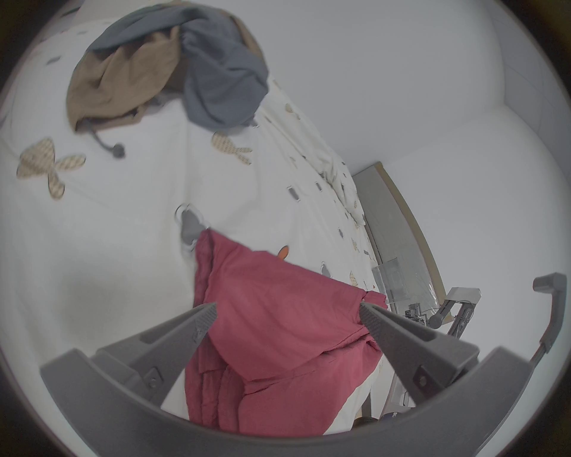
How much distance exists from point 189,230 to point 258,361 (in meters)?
0.132

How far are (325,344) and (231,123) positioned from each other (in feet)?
1.222

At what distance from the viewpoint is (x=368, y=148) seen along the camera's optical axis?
120.2 cm

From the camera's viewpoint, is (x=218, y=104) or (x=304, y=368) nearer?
(x=304, y=368)

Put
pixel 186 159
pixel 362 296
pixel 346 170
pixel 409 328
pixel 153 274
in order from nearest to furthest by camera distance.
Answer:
pixel 409 328 → pixel 153 274 → pixel 186 159 → pixel 362 296 → pixel 346 170

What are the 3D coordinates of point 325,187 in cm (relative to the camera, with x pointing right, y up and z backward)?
(17.8, 18.7, -65.9)

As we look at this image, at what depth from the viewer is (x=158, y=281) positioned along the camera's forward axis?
0.298 ft

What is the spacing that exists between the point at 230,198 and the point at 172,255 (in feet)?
0.354

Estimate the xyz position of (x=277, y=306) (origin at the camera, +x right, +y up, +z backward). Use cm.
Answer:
(-0.8, -9.0, -16.8)

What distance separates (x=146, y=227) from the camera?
0.099 m

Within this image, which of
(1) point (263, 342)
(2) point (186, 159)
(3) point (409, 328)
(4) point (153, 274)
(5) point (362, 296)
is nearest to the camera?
(3) point (409, 328)

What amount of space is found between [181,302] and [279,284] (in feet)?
0.363

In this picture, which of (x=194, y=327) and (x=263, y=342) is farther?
(x=263, y=342)

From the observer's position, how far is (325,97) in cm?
80.7

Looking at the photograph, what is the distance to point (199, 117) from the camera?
189 mm

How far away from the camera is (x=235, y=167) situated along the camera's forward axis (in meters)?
0.230

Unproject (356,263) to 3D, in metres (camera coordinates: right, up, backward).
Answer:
(0.269, -0.128, -0.547)

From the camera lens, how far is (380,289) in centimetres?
70.1

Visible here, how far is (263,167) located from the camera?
303 millimetres

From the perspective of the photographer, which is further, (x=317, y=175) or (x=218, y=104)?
(x=317, y=175)

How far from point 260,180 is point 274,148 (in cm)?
17.6

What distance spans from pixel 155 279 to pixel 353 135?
1443 millimetres

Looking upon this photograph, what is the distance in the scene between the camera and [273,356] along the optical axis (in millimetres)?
119
